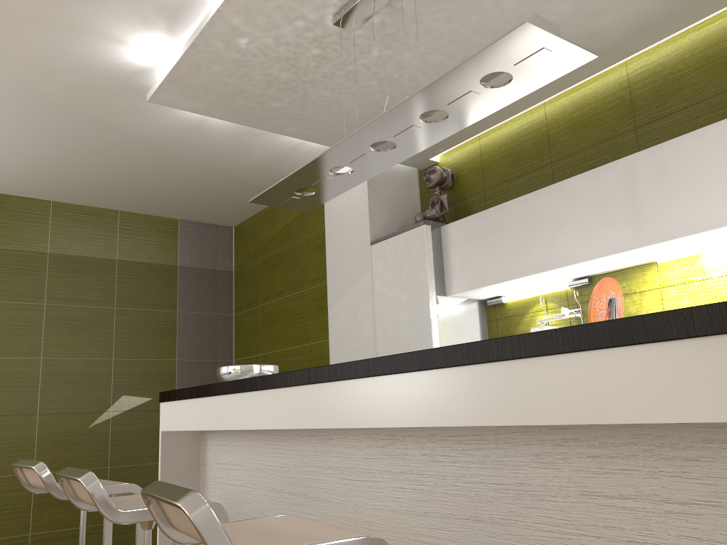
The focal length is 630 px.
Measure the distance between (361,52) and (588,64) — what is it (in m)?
1.18

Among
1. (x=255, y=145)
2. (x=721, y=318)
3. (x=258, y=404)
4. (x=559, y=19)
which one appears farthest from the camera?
(x=255, y=145)

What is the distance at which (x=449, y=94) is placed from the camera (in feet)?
6.77

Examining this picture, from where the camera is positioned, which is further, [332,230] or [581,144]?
[332,230]

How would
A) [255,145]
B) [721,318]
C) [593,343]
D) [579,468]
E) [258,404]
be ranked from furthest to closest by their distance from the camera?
[255,145] > [258,404] > [579,468] > [593,343] > [721,318]

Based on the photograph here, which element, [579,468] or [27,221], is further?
[27,221]

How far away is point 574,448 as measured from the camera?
1484 mm

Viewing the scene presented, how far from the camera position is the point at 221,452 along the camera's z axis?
10.0ft

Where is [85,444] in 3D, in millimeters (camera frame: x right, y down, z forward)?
(-2131, 1320, 4826)

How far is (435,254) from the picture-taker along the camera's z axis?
375cm

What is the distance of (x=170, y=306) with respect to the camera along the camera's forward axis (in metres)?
5.44

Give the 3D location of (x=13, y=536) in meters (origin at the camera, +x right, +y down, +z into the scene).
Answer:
(-2.46, 1.86, 4.43)

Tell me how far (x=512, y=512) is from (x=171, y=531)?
2.75ft

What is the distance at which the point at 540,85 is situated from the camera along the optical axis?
2.03m

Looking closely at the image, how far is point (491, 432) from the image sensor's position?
1.69 meters

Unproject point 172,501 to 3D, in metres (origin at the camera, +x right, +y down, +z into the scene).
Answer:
(-0.35, 0.42, 1.17)

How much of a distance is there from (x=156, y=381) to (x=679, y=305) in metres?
4.01

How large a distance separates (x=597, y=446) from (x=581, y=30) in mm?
2179

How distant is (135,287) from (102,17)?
289cm

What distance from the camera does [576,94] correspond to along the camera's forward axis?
351 cm

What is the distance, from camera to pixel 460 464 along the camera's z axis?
1776 mm

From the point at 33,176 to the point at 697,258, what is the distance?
429cm

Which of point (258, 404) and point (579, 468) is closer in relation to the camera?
point (579, 468)
